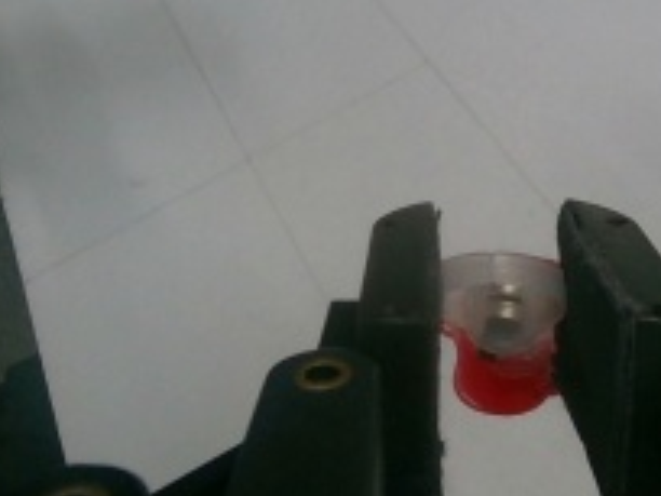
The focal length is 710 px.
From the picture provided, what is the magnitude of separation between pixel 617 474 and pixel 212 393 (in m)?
0.207

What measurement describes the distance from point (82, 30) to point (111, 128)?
3.07 inches

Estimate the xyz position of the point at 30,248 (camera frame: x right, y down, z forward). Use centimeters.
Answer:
(-12.7, 0.0, 32.5)

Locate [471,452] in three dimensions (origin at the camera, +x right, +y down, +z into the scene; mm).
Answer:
(46, 66, 227)

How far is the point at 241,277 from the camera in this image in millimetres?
287

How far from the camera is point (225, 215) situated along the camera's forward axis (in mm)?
304

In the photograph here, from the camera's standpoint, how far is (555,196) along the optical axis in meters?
0.263

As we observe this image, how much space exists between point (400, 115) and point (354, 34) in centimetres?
5.8

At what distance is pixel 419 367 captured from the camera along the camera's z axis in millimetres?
78

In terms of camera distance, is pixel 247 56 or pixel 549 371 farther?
pixel 247 56

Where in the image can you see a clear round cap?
[497,342]

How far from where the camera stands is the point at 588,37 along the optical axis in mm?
297

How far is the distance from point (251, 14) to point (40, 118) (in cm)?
11.4

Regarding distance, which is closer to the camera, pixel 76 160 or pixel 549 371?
pixel 549 371

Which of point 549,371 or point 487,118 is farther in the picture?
point 487,118

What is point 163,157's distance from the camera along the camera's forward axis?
0.330m

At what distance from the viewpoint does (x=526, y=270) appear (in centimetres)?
9.9

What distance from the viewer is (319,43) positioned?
340 mm
